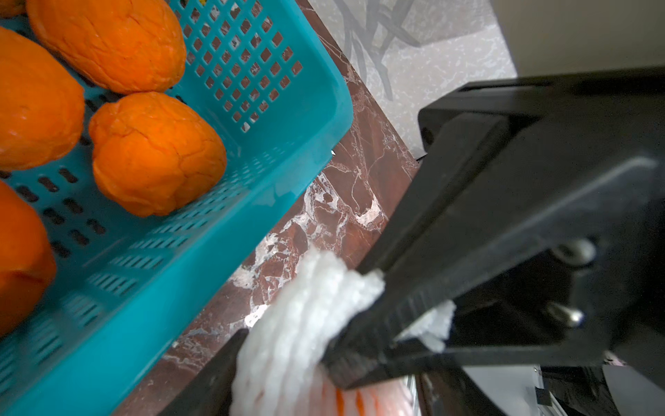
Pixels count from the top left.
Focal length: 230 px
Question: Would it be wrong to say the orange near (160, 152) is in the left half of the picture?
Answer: No.

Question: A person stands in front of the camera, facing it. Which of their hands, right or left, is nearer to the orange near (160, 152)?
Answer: Right.

